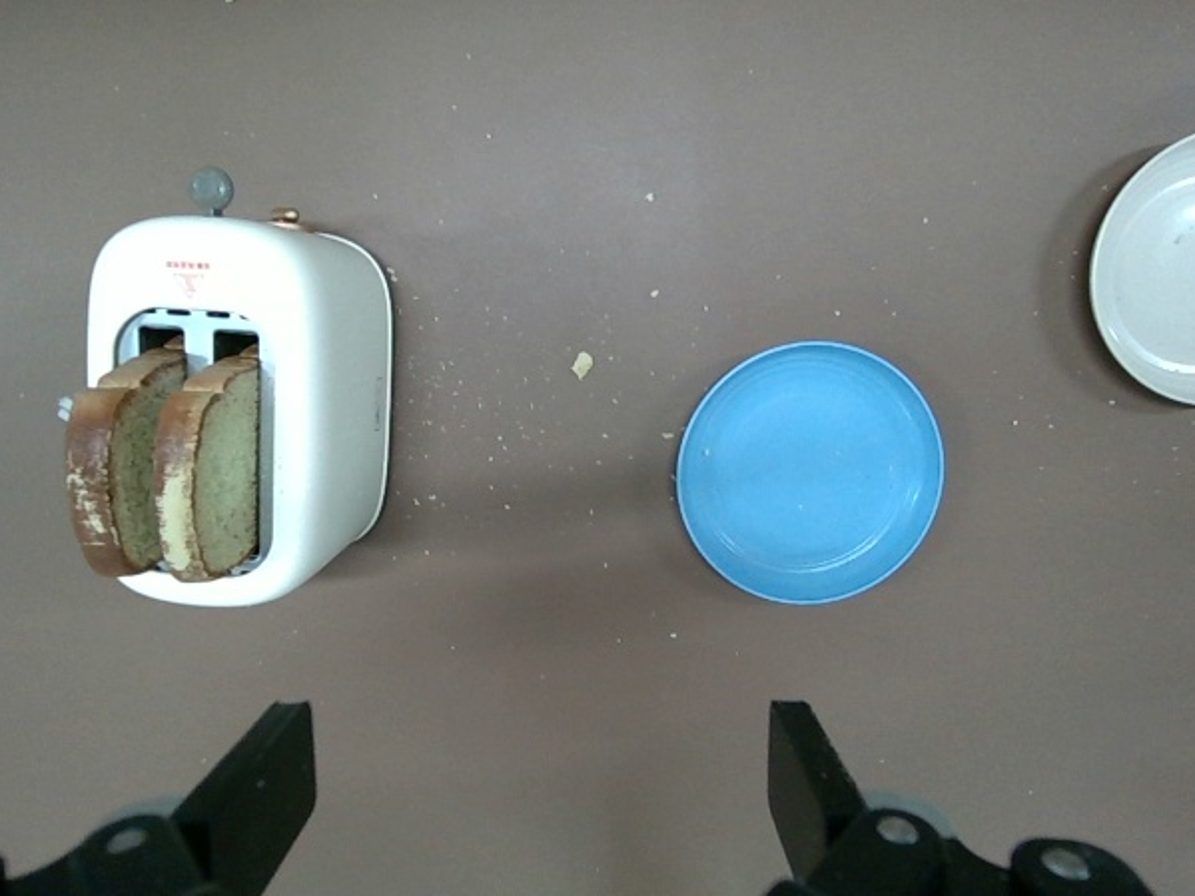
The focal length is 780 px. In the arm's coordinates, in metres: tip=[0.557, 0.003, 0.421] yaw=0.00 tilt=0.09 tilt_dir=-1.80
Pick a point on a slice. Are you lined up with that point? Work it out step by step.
Slice: at (208, 432)
Where the gripper would land: (590, 410)
Error right in the image ≈ -0.178 m
Error up in the image ≈ 0.026 m (measured in the arm's xy plane; from this camera angle, the point appears below the landing spot)
Image right, in the arm's axes = (cos(yaw), sin(yaw)) = (cos(0.00), sin(0.00)) = (1.000, 0.000)
Image up, in the arm's axes = (-sin(yaw), cos(yaw)) = (0.000, 1.000)
Move = error right × image right + error up × image up = -0.178 × (1.000, 0.000) + 0.026 × (0.000, 1.000) = (-0.178, 0.026) m
Target = tip + move = (0.557, 0.003) + (-0.178, 0.026) = (0.379, 0.029) m
Length of the move = √((-0.178)² + 0.026²) = 0.180 m
Lined up (within 0.02 m)? 0.180 ≥ 0.02, so no
